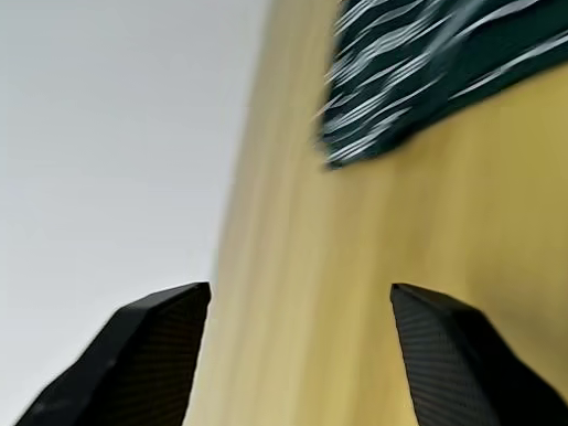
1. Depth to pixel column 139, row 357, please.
6.0 centimeters
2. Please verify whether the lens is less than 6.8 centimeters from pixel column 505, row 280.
No
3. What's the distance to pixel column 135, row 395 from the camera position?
5.8 centimeters
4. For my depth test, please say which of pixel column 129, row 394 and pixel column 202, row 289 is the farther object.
Pixel column 202, row 289
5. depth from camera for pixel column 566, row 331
10.4 centimeters
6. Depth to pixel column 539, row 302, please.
11.5 centimeters
